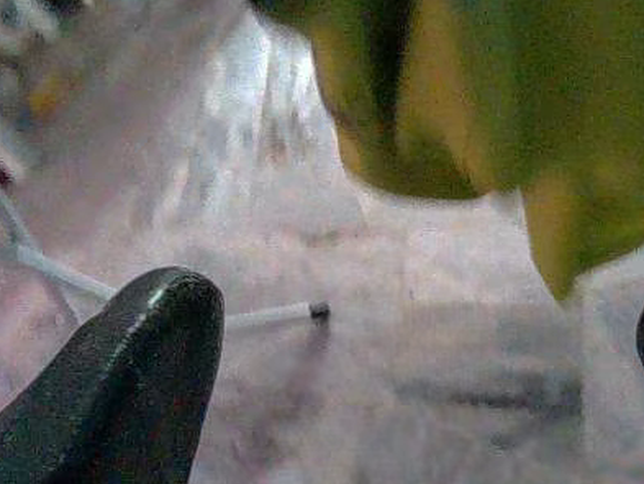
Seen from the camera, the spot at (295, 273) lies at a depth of 114 cm.
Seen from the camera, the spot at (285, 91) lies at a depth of 150 cm.
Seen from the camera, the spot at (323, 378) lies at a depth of 98 cm.
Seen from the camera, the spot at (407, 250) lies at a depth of 106 cm.
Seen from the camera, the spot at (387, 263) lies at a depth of 106 cm.
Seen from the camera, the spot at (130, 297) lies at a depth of 9 cm.
